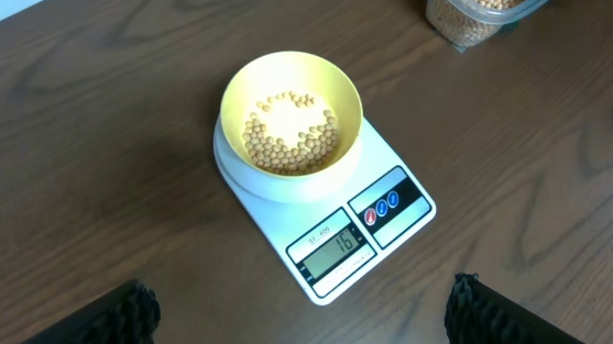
Question: Say how much deeper the spot at pixel column 522, row 243 sits than the spot at pixel column 538, row 333. Roughly is fine.
Answer: About 29 cm

Question: Could you estimate how far the spot at pixel column 223, row 102 is from the camera? Roughly is fine.
Answer: About 30 cm

Question: How far does the spot at pixel column 20, row 131 lie from the point of view of this shot? Roughly is fine.
Answer: About 37 cm

Question: How far into the scene is the spot at pixel column 350, row 67, counting from the camera? Roughly is fine.
Answer: About 42 cm

Question: what is distance of the spot at pixel column 588, row 31 to the camera
Roughly is fine.
Answer: About 46 cm

Question: In this picture, how far from the camera is the spot at pixel column 150, row 163? Roughly is fine.
Answer: About 36 cm

